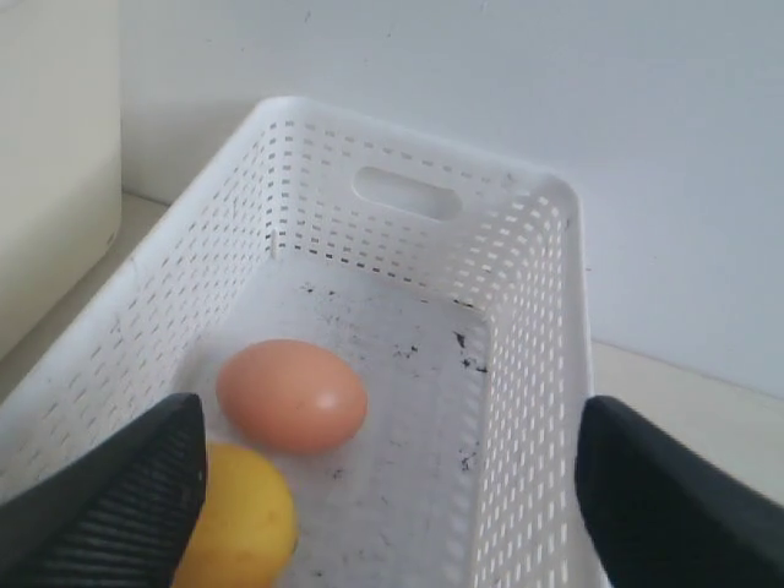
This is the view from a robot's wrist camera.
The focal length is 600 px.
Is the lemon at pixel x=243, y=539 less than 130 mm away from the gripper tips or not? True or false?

true

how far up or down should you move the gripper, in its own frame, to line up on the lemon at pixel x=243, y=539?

down: 57 mm

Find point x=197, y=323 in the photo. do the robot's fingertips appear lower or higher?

lower

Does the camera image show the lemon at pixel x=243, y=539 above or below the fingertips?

below

